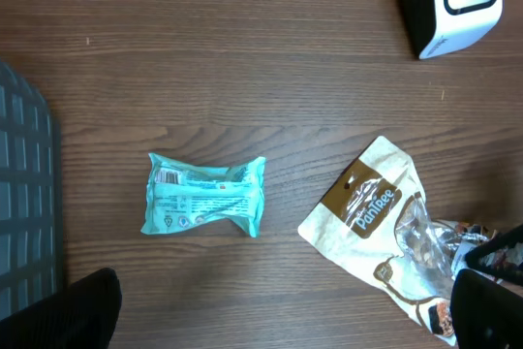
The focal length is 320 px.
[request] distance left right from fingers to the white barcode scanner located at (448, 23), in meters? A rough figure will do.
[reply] 0.19 m to the right
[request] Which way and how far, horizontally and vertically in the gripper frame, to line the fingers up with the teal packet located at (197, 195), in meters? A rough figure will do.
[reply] 0.09 m to the left, then 0.09 m down
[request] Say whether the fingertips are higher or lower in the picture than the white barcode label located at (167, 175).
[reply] lower
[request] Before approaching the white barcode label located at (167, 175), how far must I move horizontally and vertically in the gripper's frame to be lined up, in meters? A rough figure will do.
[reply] 0.12 m to the left, then 0.07 m down
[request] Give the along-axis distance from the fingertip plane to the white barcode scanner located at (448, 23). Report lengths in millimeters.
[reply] 316 mm
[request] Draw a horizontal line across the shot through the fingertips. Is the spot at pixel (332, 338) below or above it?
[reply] below
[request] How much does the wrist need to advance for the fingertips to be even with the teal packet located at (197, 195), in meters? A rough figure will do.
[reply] 0.21 m
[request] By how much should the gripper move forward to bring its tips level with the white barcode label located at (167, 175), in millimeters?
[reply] 218 mm
